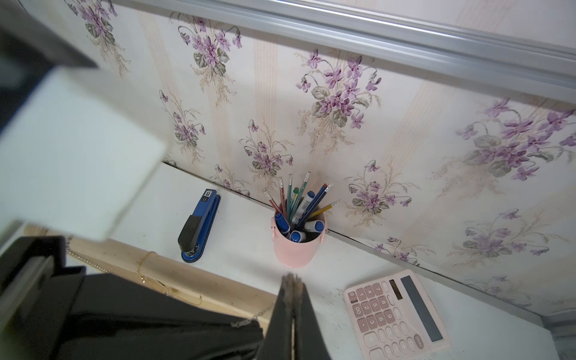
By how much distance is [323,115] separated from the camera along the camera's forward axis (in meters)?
0.328

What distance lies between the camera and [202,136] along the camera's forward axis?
1.530ft

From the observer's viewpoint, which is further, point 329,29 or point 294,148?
point 294,148

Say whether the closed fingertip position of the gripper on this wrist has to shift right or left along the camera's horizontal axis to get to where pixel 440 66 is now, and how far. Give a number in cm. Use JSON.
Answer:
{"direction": "right", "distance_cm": 14.7}

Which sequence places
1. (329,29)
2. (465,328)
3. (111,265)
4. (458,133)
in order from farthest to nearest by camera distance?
(465,328), (458,133), (329,29), (111,265)

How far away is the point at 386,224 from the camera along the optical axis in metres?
0.432

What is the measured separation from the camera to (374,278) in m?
0.425

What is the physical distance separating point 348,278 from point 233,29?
0.464 m

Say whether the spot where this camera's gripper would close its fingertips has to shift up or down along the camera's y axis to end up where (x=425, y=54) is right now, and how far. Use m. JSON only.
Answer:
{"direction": "up", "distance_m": 0.163}

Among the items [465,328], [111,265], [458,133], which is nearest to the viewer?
[111,265]

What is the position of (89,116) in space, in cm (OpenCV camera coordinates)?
(-3.3, -1.0, 3.3)

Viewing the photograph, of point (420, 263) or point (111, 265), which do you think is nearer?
point (111, 265)

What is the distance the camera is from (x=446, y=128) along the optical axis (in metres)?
0.274

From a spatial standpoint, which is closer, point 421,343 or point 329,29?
point 329,29

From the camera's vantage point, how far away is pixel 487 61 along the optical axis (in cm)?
18.5

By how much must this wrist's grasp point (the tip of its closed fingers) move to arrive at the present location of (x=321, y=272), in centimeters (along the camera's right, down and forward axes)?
(6.5, 13.3, 32.9)

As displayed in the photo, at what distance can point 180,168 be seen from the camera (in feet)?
1.917

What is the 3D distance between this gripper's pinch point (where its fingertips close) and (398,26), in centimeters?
23.1

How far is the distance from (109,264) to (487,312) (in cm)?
62.4

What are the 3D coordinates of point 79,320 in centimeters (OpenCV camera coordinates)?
(-7.2, 4.5, 6.9)

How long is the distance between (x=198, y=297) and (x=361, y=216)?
36.2 centimetres

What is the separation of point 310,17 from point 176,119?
378 mm

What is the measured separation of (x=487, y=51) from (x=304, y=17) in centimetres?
17.4

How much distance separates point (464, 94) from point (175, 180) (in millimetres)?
602

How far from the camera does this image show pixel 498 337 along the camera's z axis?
0.378 meters

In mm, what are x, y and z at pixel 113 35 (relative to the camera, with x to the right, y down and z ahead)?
(-329, -248, 375)

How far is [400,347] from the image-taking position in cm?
34.1
